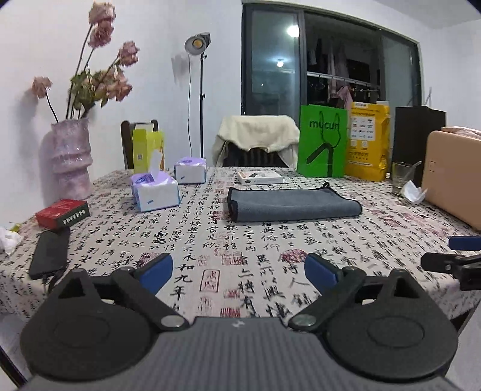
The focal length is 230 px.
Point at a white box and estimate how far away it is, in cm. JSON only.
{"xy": [266, 177], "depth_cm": 69.3}
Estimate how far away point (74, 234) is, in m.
0.358
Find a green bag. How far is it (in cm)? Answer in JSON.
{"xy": [323, 139], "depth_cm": 76.5}
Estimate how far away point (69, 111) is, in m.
0.458
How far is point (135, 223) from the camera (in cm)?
42.0
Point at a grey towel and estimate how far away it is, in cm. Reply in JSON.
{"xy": [294, 204], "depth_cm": 47.1}
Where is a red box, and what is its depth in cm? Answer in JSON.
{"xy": [65, 212], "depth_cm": 37.6}
